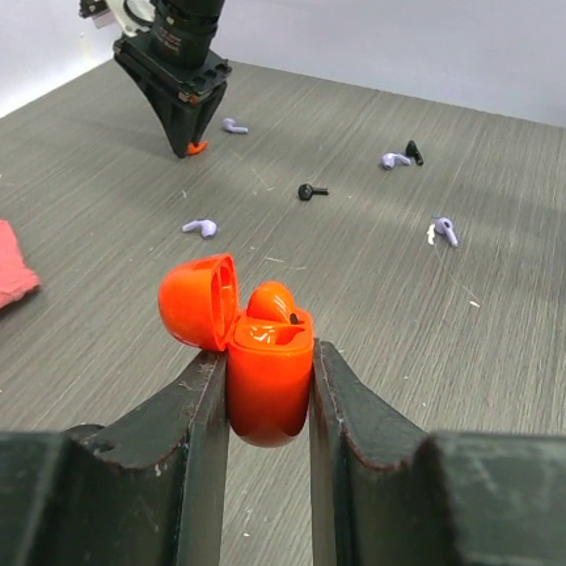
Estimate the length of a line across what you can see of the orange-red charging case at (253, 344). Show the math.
Actual size ≈ 4.8 cm
Edges: (197, 259), (304, 421)
Apparent size = √((304 - 197)² + (421 - 259)²) = 194 px
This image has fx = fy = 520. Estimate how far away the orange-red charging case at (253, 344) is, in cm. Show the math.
Distance from the camera = focal length × actual size / apparent size = 520 × 4.8 / 194 = 12.9 cm
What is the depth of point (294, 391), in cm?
12.4
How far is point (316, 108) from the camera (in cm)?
66.2
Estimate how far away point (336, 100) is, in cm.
67.8
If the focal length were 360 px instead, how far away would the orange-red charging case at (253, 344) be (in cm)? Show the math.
Distance from the camera = focal length × actual size / apparent size = 360 × 4.8 / 194 = 8.9 cm
